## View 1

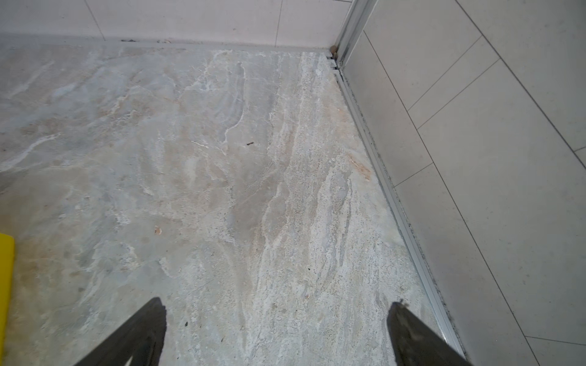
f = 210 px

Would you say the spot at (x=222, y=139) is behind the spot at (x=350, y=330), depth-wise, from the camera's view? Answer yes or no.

yes

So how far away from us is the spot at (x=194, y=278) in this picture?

Its depth is about 9.4 in.

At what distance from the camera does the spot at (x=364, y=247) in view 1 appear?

About 11.7 in.

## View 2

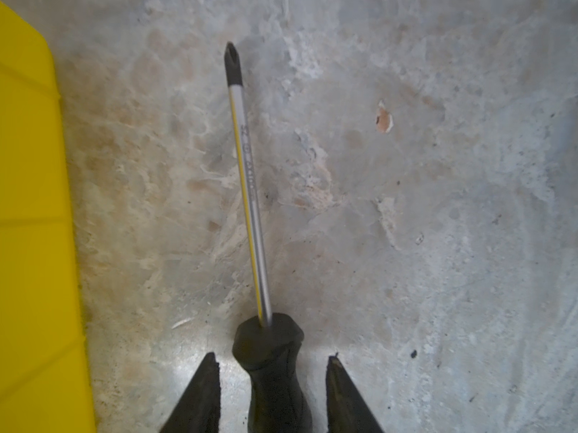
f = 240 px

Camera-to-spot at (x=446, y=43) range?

That's 4.3 in.

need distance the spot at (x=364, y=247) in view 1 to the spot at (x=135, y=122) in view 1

They're about 14.5 in apart.

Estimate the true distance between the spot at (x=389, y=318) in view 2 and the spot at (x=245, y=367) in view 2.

Looks like 2.8 in.

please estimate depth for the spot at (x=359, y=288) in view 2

4.5 in, roughly.

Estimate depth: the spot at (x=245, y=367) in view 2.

Roughly 3.5 in.

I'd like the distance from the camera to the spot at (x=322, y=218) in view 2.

Its depth is about 4.3 in.

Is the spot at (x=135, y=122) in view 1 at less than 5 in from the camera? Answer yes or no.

no

